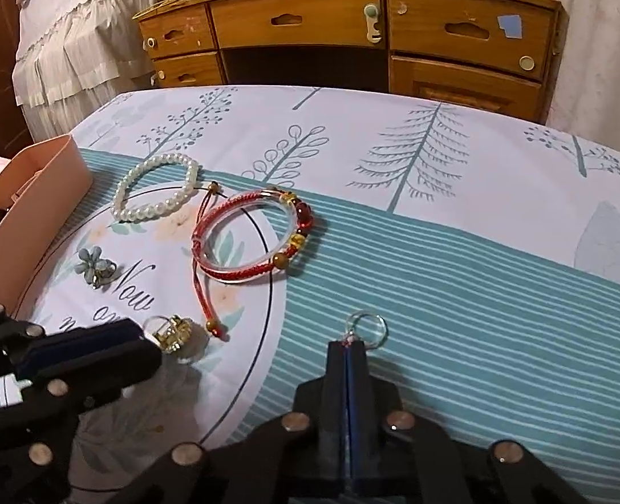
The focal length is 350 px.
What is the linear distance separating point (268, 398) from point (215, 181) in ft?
0.485

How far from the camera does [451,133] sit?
0.221m

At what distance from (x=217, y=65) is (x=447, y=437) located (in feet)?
3.499

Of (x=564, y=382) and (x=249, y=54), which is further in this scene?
(x=249, y=54)

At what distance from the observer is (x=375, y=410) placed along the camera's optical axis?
8.2cm

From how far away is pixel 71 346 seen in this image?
10.8cm

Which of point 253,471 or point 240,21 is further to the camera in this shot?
point 240,21

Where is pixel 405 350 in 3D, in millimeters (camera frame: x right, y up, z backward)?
(37, -39, -129)

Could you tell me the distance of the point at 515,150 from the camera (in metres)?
0.200

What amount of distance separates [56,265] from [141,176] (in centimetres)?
9.6

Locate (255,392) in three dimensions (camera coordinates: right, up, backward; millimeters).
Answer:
(-22, -55, -128)

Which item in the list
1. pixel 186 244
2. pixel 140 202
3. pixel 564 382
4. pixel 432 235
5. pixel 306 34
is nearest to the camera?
pixel 564 382

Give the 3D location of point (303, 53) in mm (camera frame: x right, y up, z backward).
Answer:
(-28, 516, -806)

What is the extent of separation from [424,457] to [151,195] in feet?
0.758

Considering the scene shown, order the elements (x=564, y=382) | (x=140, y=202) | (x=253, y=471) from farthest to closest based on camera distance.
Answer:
(x=140, y=202), (x=564, y=382), (x=253, y=471)

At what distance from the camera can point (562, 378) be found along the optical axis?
106 millimetres

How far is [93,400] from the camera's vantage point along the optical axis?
9.9cm

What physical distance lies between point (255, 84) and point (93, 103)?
74.5 cm

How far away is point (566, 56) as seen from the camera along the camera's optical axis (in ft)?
1.252

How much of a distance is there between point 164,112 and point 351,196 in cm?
25.6

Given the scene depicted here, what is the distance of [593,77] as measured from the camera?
25.2 centimetres

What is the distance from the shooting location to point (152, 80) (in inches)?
42.18

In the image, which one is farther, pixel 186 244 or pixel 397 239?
pixel 186 244
